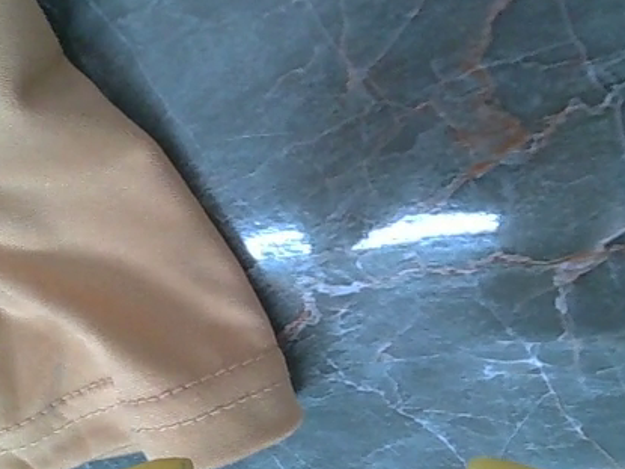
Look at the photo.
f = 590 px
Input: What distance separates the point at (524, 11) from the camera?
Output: The point at (524, 11) sits about 8.3 cm away.
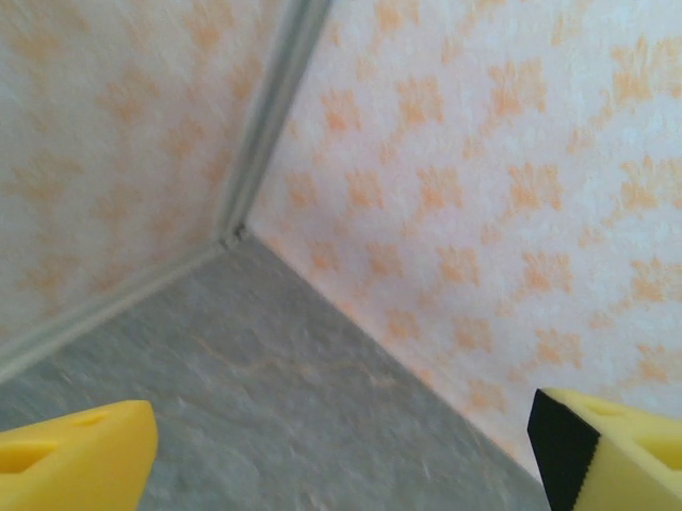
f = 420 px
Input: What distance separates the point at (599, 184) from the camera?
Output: The point at (599, 184) sits about 37.7 cm away.
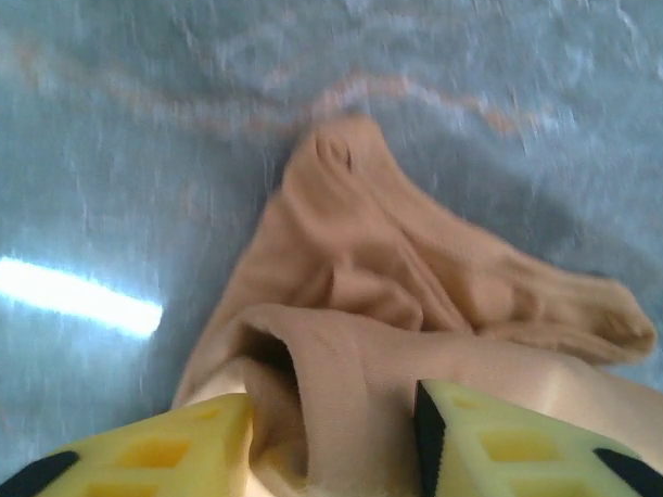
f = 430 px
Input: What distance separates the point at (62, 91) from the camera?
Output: The point at (62, 91) sits about 9.9 cm away.
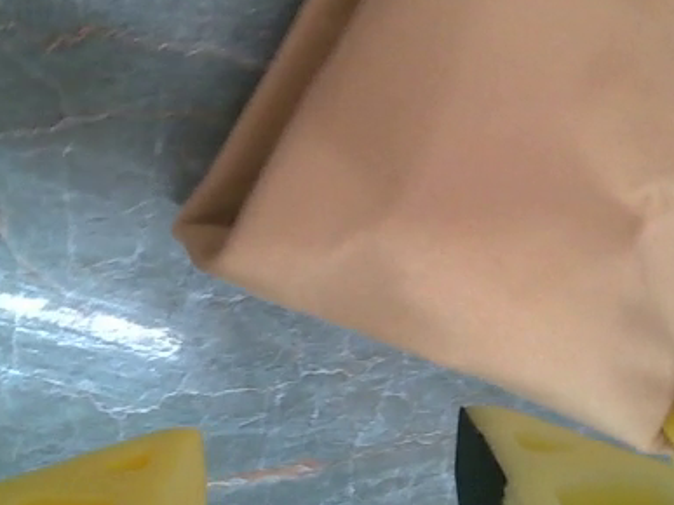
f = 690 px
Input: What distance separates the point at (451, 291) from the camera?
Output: The point at (451, 291) sits about 16.7 cm away.
